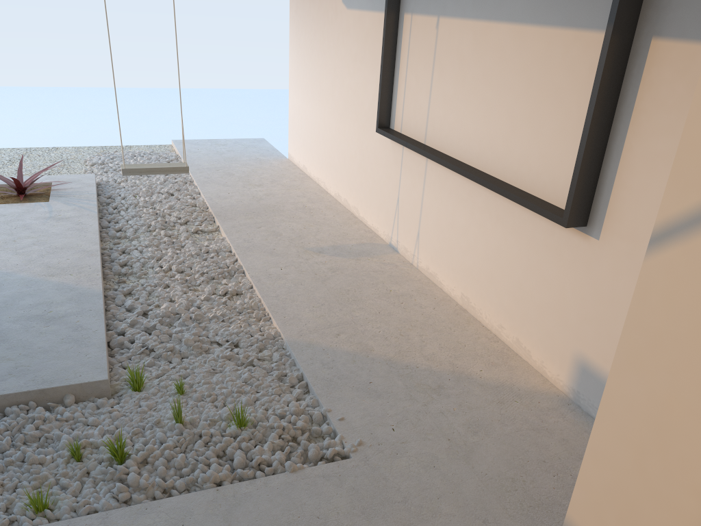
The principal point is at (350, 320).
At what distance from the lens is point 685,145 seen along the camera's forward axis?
3.61ft

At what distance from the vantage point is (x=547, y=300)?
9.08 feet

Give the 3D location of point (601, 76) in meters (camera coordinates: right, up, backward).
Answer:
(0.91, 0.88, -2.18)

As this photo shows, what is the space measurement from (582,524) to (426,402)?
1162 mm

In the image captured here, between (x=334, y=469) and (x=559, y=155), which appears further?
(x=559, y=155)

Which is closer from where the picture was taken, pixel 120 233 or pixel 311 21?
pixel 120 233

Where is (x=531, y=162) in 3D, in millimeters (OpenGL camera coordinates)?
(818, 711, -2731)

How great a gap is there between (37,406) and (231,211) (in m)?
2.60

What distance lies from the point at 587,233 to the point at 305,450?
144cm

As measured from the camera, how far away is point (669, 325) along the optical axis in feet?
3.88

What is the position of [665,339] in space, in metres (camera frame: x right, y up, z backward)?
(0.62, -0.04, -1.20)

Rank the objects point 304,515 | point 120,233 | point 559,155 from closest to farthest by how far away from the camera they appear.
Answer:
point 304,515
point 559,155
point 120,233

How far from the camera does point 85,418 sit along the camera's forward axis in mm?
2409

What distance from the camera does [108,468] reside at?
2141mm

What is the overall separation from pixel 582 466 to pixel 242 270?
8.95 ft

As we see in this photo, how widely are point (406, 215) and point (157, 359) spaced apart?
193 centimetres

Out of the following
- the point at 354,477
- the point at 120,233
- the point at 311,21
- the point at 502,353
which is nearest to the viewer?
the point at 354,477

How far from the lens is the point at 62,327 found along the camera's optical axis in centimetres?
290

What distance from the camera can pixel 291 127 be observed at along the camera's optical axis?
20.2 feet

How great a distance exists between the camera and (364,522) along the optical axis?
6.55 ft

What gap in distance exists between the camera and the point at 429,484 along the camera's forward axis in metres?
2.17

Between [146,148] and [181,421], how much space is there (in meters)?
5.12

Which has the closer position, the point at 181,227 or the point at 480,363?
the point at 480,363
